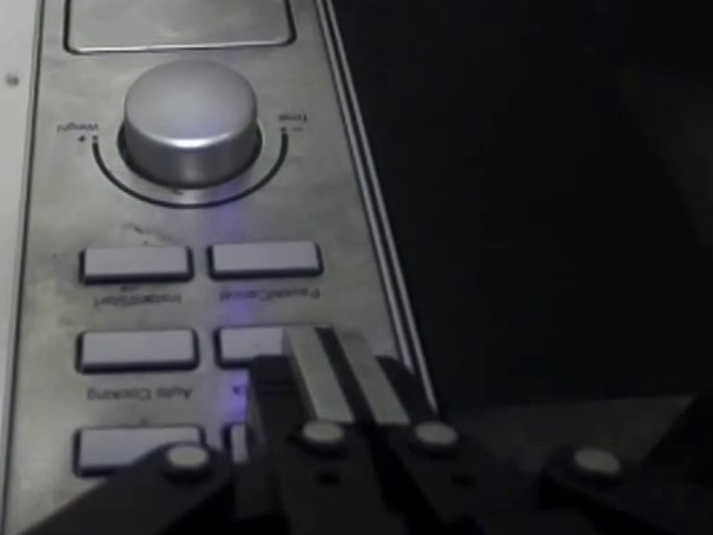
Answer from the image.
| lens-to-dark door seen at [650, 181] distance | 0.232 metres |
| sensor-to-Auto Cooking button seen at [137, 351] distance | 0.178 metres |
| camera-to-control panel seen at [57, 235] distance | 0.194 metres |
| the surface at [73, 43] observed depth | 0.236 metres |
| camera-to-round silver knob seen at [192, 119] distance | 0.208 metres |
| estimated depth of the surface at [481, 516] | 0.109 metres |
